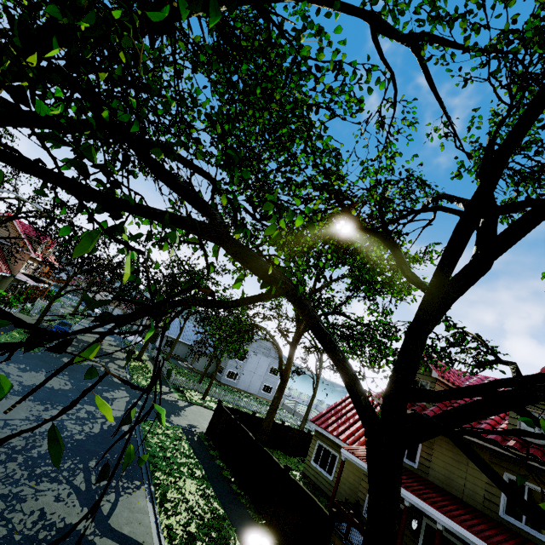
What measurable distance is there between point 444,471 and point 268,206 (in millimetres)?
14178

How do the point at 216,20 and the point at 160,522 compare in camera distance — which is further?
the point at 160,522

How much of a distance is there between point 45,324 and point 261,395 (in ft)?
102

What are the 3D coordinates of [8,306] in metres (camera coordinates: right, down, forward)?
(-25.20, 3.21, 25.97)

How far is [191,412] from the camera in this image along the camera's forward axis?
72.7 feet

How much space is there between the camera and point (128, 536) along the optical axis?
310 inches

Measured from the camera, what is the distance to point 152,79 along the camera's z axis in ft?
42.8

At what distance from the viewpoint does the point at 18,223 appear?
32875 mm

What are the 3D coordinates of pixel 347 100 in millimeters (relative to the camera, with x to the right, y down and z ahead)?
(2130, -4905, 7789)

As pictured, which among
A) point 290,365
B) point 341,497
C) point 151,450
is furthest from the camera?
point 290,365

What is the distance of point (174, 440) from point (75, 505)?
7534 mm

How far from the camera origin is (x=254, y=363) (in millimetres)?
44344

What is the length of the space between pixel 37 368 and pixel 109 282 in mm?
19681

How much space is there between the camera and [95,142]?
33.3 ft

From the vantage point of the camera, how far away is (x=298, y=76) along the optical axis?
281 inches

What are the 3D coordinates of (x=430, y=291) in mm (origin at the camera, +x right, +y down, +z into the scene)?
(3243, 393, 5594)

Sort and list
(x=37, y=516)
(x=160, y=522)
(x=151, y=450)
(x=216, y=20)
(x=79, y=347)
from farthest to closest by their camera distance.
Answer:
(x=79, y=347)
(x=151, y=450)
(x=160, y=522)
(x=37, y=516)
(x=216, y=20)

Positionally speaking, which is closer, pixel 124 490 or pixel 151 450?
pixel 124 490

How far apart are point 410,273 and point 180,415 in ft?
66.4

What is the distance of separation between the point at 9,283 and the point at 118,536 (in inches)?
1443

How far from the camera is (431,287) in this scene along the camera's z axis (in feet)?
18.4

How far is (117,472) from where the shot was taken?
10539 millimetres

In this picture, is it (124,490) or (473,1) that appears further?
(124,490)
